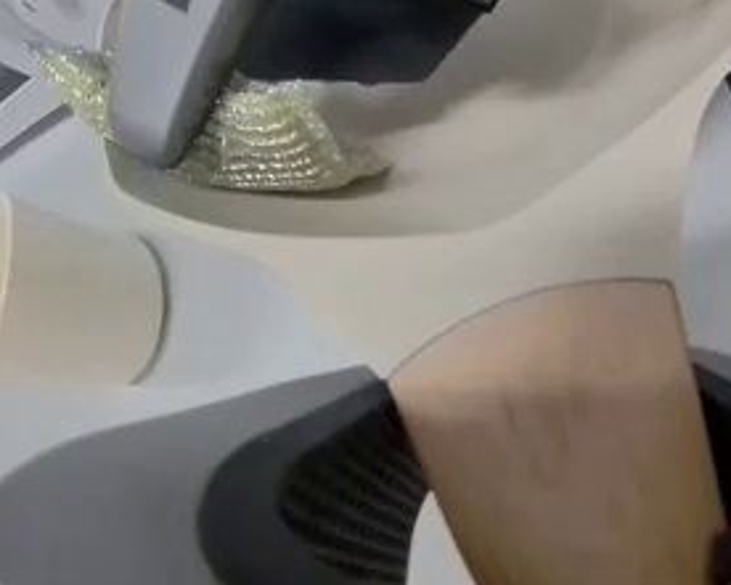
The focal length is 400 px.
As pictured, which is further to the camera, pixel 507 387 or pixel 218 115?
pixel 218 115

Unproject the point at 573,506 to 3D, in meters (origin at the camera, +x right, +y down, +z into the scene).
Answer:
(0.042, 0.052, 0.084)

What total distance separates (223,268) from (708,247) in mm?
219

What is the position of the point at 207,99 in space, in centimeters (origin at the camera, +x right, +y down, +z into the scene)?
(-4.6, -4.8, 10.4)

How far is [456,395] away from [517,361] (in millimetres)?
16

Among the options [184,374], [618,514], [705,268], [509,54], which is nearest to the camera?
[618,514]

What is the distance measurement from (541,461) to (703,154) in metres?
0.133

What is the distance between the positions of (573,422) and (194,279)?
194mm

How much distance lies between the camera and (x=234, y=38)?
9.2cm

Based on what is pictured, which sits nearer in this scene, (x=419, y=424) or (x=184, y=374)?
(x=419, y=424)

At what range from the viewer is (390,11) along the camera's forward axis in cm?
10.5

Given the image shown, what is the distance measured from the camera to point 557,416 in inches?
3.26

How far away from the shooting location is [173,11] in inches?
3.23

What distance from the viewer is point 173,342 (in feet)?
0.735

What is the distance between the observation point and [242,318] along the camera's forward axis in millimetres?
204

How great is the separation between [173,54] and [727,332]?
0.194 m

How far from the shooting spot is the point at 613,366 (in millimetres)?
79

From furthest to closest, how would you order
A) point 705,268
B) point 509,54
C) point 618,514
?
point 509,54, point 705,268, point 618,514

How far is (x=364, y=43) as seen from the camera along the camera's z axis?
11.6cm

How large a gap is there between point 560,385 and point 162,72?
12.0 centimetres

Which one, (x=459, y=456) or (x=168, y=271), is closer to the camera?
(x=459, y=456)

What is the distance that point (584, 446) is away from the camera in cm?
8.2

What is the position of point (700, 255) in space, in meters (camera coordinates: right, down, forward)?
(0.121, -0.006, 0.115)
